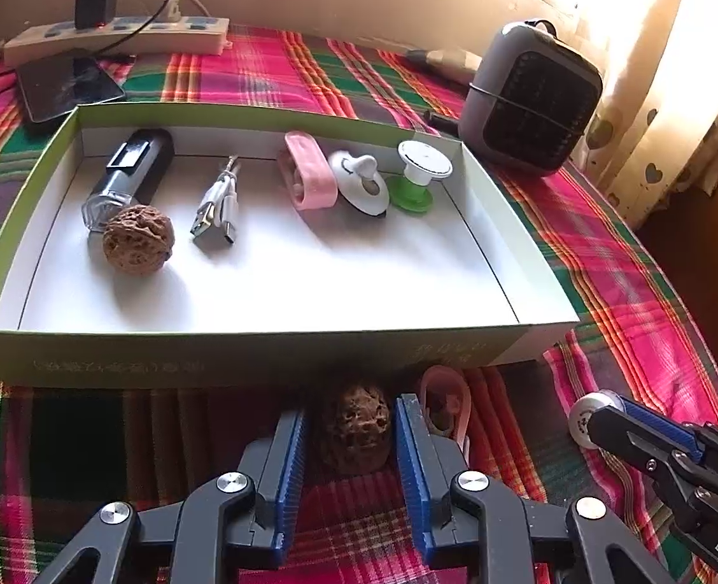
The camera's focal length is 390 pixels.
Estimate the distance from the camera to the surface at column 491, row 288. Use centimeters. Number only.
21.3

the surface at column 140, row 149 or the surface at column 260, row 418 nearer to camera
surface at column 260, row 418

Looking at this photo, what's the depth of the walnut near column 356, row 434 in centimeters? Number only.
11.7

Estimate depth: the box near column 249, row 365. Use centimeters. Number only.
11.9

